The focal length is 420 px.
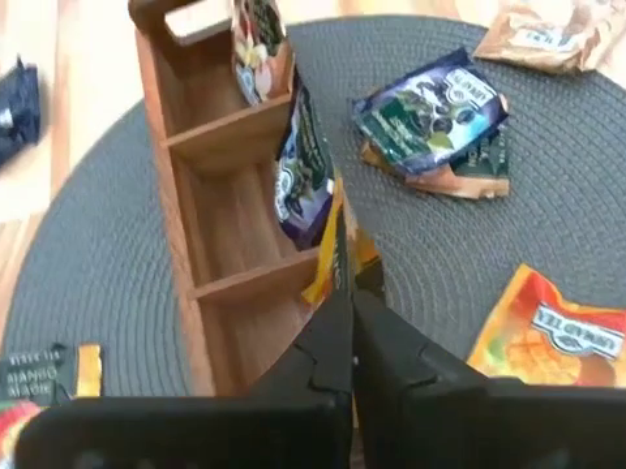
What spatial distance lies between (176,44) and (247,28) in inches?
2.05

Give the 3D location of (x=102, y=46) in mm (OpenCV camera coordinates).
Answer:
(-154, -138, 306)

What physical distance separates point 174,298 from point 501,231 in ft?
0.560

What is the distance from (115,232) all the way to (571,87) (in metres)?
0.267

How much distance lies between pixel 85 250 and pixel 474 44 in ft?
0.844

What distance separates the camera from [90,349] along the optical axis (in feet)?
0.714

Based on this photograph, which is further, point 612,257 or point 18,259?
point 18,259

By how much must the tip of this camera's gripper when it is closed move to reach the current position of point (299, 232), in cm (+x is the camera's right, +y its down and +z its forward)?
(-1.5, -2.0, 8.1)

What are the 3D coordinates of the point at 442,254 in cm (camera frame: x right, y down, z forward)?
(6.3, 1.0, 20.7)

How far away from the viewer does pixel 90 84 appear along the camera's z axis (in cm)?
29.4

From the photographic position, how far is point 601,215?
0.200 metres

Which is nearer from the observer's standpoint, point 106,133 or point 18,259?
point 18,259

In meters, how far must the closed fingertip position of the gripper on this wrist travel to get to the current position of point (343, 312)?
0.020

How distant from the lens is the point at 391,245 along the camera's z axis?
21.3 cm

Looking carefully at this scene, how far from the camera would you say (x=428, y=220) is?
0.214m

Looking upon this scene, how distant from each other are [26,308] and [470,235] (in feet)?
0.808

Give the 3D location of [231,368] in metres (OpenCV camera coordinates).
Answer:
(-0.035, 0.058, 0.182)

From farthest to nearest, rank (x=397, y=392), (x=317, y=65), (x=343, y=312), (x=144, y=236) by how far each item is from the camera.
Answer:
(x=317, y=65)
(x=144, y=236)
(x=343, y=312)
(x=397, y=392)

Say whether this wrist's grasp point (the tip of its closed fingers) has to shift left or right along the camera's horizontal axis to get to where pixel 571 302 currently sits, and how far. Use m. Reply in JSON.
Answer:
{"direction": "right", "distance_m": 0.105}

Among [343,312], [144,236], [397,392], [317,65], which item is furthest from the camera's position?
[317,65]

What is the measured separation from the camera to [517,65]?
9.33 inches

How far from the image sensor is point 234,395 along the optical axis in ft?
0.572

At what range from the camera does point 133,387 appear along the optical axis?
0.211 meters

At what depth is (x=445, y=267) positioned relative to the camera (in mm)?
204

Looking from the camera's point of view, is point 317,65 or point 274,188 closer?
point 274,188

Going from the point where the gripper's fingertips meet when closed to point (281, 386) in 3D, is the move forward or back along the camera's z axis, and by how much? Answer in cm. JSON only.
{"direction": "back", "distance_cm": 5.0}

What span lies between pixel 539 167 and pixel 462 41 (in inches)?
3.61
